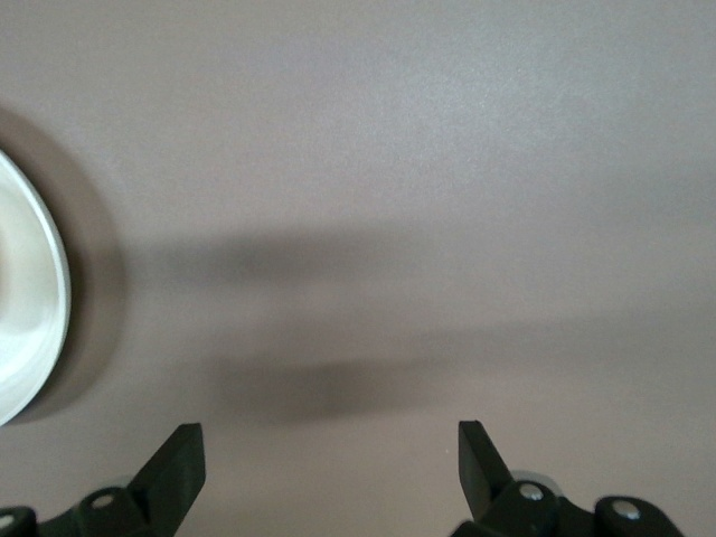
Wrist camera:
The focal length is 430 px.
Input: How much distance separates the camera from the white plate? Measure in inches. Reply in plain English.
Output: Looking through the camera, the white plate is about 9.5 inches away.
